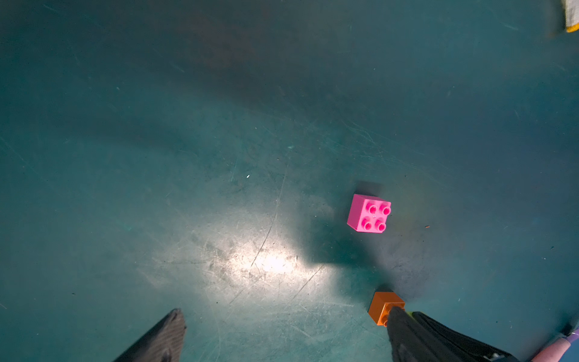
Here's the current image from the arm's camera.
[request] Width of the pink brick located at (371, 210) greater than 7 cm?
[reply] No.
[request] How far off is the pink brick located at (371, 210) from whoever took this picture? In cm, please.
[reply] 20.1 cm.
